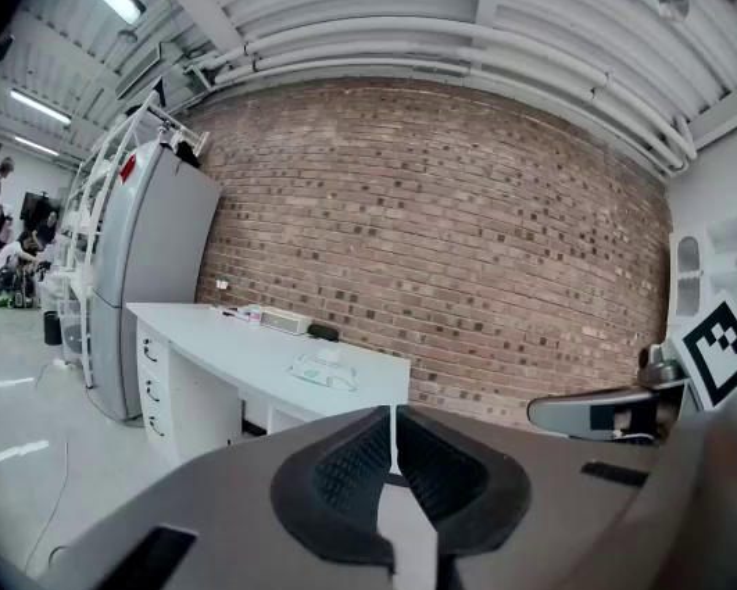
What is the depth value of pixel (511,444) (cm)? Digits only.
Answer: 5
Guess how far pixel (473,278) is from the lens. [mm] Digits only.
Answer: 952
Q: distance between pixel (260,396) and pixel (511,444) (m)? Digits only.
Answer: 0.52
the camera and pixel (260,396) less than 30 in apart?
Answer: Yes.
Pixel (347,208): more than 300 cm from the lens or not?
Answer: No.
